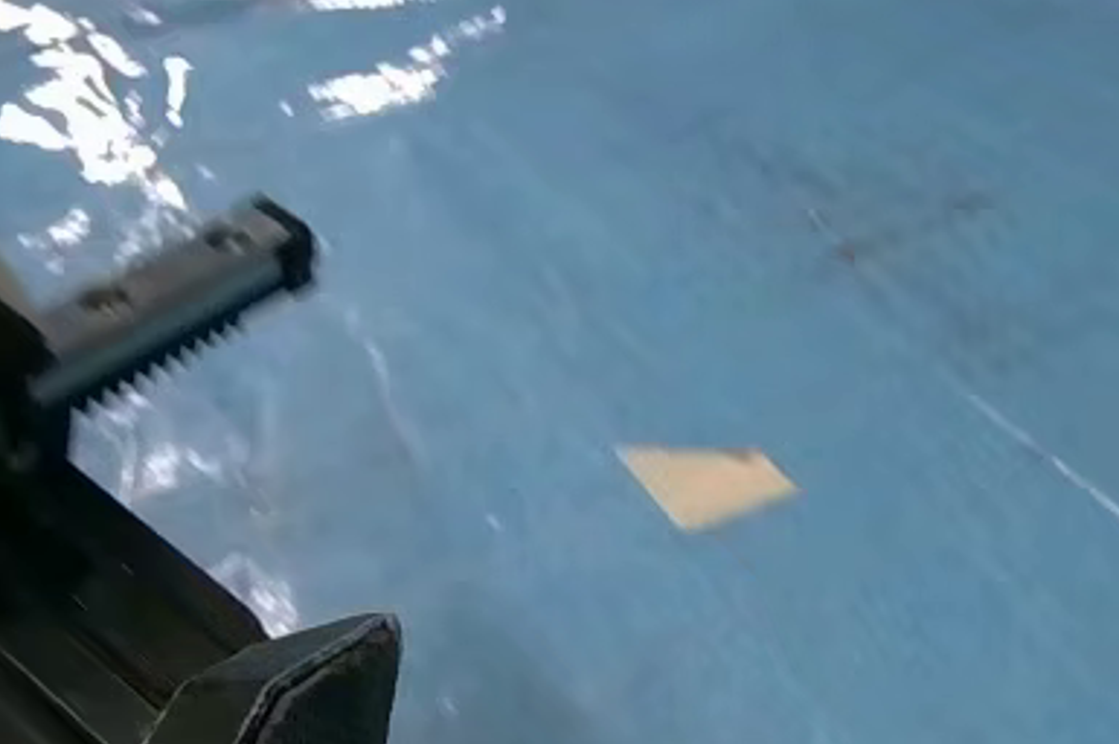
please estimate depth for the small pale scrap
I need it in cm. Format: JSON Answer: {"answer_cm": 22.2}
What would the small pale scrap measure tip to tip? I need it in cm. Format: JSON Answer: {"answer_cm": 2.9}
